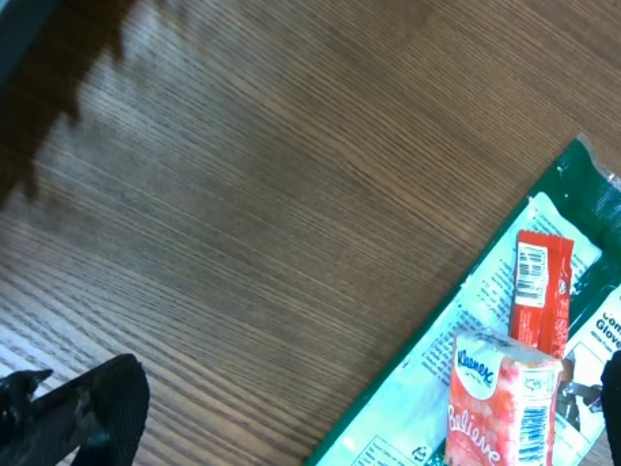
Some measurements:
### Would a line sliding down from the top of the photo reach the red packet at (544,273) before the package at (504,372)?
Yes

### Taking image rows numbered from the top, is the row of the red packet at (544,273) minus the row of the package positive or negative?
Negative

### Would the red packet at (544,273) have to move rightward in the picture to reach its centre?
No

